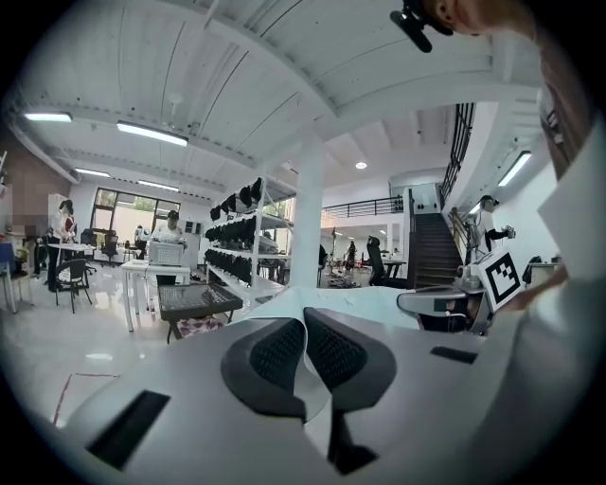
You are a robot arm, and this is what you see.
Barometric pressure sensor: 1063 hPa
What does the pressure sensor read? The pressure sensor reads 1063 hPa.
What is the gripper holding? Nothing
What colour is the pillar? The pillar is white.
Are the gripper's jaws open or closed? The gripper looks closed, or nearly so.
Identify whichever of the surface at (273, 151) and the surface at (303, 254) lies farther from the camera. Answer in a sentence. Checking the surface at (273, 151) against the surface at (303, 254), the farther from the camera turns out to be the surface at (273, 151).
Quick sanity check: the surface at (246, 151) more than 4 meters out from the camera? no
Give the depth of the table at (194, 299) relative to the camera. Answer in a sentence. Relative to the camera, the table at (194, 299) sits at a depth of 0.92 meters.
